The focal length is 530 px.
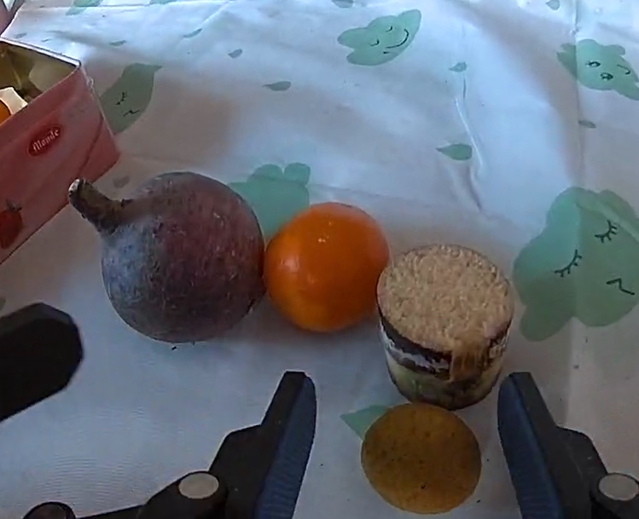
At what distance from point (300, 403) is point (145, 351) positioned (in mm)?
70

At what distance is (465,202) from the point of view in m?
0.179

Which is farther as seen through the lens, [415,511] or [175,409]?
[175,409]

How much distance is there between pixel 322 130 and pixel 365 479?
14.5 cm

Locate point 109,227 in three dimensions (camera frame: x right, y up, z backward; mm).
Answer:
(-56, 8, -131)

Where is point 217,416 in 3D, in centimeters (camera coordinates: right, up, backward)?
(-2.9, -4.3, -13.8)

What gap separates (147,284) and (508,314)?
89 millimetres

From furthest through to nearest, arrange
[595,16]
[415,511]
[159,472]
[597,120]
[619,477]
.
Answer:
[595,16], [597,120], [159,472], [415,511], [619,477]

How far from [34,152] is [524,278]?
191mm

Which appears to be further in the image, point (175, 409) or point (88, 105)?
point (88, 105)

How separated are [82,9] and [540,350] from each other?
1.474ft

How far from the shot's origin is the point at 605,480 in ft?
0.231

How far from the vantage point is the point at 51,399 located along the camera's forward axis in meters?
0.146

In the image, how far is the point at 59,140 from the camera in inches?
7.71

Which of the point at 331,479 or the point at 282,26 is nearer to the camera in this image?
the point at 331,479

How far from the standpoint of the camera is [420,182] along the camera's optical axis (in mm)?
188

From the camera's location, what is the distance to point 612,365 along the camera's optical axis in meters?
0.125

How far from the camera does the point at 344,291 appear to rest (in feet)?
0.431

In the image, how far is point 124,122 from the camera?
247mm

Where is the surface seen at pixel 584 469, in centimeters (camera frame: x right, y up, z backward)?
(4.4, -3.6, -7.5)

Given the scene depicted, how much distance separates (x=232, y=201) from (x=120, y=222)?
3.1 cm

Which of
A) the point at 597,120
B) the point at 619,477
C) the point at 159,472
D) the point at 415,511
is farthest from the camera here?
the point at 597,120

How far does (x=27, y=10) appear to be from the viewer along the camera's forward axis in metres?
0.416
